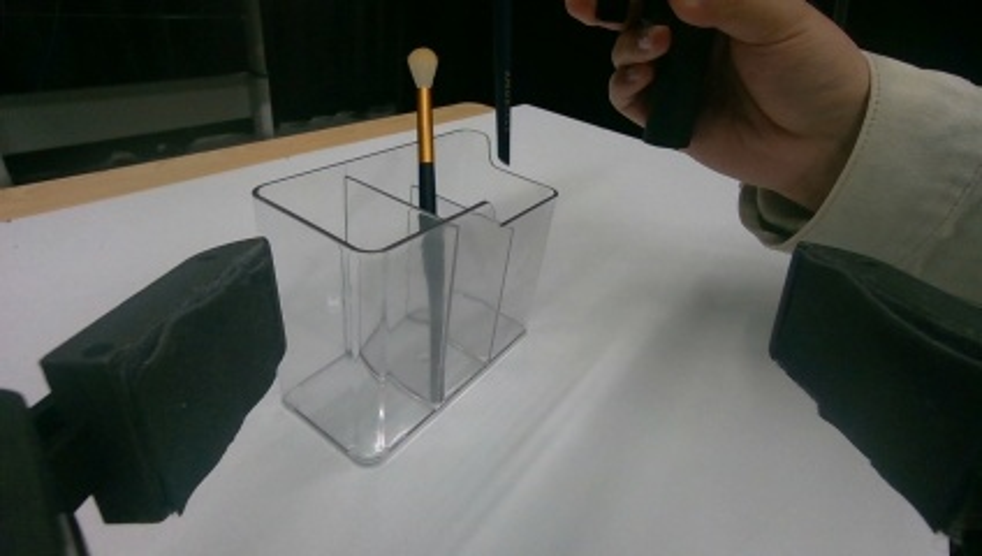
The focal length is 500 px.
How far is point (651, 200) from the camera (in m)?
0.495
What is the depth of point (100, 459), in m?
0.057
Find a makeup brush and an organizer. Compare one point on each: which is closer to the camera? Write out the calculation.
Makeup brush: pixel (420, 56), depth ~ 22.8 cm
Organizer: pixel (406, 283), depth ~ 16.5 cm
Compare the depths: 16.5 < 22.8
Closer to the camera: organizer
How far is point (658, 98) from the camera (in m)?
0.252
